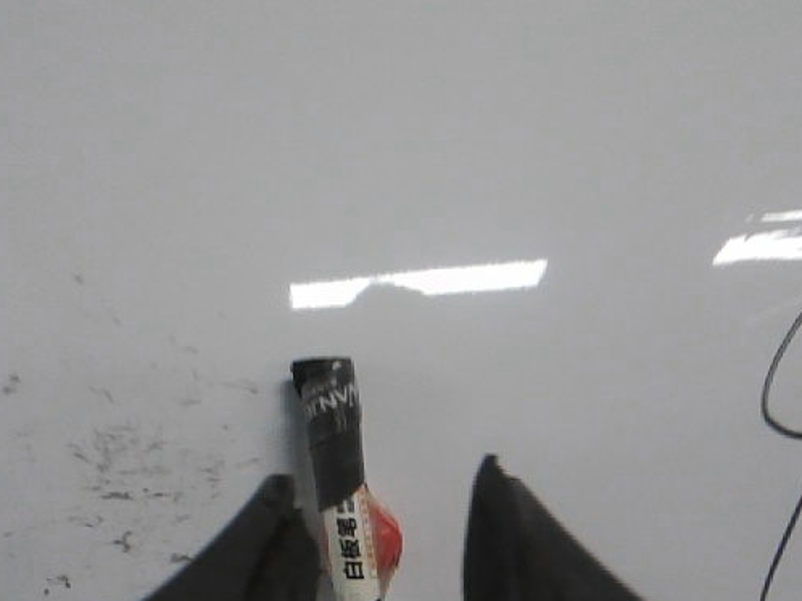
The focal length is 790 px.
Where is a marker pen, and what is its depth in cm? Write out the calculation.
Position in the image: (324, 381)
Endpoints: (330, 567), (378, 558)
Apparent size = √((378 - 330)² + (567 - 558)²) = 49 px
Actual size ≈ 1.7 cm
Depth = focal length · actual size / apparent size = 790 · 1.7 / 49 = 27.4 cm
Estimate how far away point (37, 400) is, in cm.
27.4
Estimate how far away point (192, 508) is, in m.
0.28
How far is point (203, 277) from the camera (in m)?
0.28
